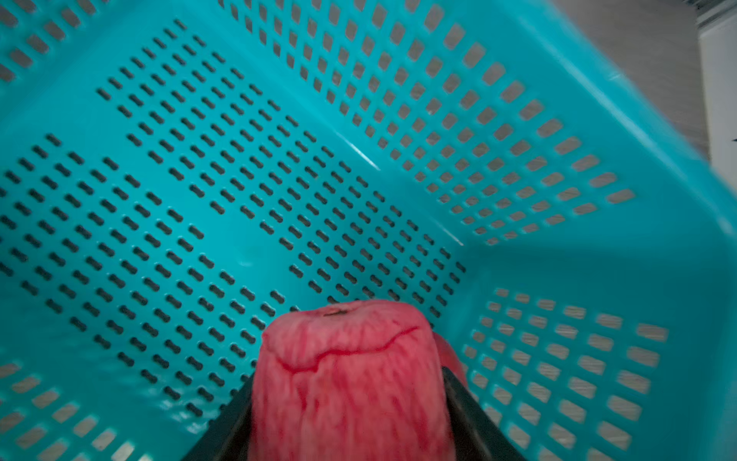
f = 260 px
Operator: How far does the point at (452, 88) lie from the point of view of this shot, in mm? Number only.
Robot: 118
Operator: The point at (595, 207) is how far from the camera, in mm? Number only.
Robot: 122
Operator: So how far away from us is the point at (558, 217) in this picture, in mm? Number only.
Robot: 133
Operator: Between the point at (81, 368) and the point at (558, 217), how far is it, in mm? Number only.
Robot: 250
Operator: The point at (154, 381) and the point at (152, 69): distance, in mm? Number only.
Robot: 170
